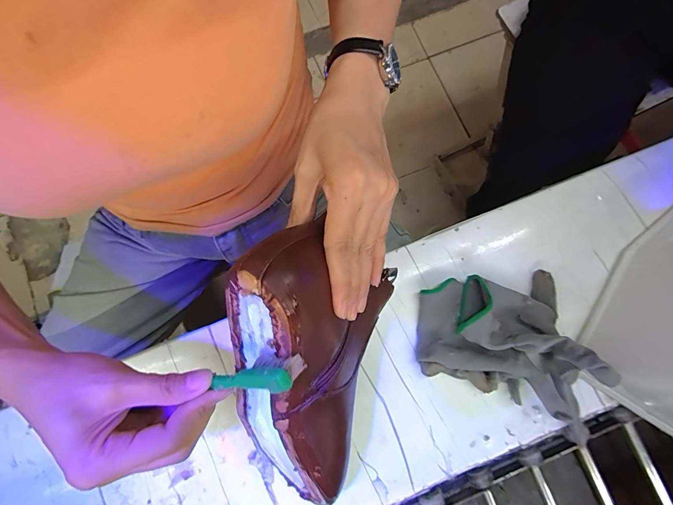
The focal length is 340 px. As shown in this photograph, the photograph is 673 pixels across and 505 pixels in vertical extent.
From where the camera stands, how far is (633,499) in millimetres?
383

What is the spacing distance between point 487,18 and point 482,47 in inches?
5.14

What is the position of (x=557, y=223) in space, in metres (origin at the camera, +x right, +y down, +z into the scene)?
(0.253, -0.033, 0.393)

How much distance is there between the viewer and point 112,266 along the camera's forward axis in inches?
18.08

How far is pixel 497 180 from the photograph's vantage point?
2.233 ft

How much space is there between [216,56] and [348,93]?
0.092 m

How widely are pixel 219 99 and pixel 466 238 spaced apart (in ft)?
0.975

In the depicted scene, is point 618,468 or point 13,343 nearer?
point 13,343

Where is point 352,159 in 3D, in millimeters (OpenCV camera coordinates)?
(9, -55, 202)

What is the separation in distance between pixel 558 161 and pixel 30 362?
762 mm

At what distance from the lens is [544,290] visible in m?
0.357

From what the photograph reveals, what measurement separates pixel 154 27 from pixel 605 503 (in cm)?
57.1

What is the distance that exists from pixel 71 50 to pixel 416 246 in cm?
32.2

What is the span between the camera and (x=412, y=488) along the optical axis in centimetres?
33.7

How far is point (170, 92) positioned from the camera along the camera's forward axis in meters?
0.172

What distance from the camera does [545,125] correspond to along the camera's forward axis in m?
0.622

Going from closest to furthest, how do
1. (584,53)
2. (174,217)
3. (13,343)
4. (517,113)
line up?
(13,343), (174,217), (584,53), (517,113)

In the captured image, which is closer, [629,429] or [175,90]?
[175,90]

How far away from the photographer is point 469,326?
0.331 metres

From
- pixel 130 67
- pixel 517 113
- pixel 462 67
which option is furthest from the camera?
pixel 462 67

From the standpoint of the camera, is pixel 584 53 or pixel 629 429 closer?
pixel 629 429

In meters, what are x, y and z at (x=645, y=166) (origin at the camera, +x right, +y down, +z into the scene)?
(0.360, -0.100, 0.399)

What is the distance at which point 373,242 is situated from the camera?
24.1 centimetres
